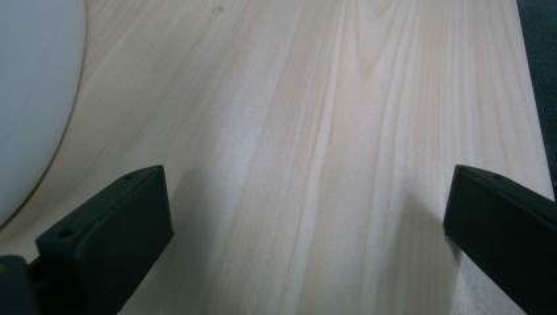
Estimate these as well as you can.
the spot at (100, 142) distance from lens - 11.1 cm.
the spot at (191, 37) to the spot at (424, 64) dist - 11.2 cm.
camera range to the spot at (191, 37) - 13.8 cm.
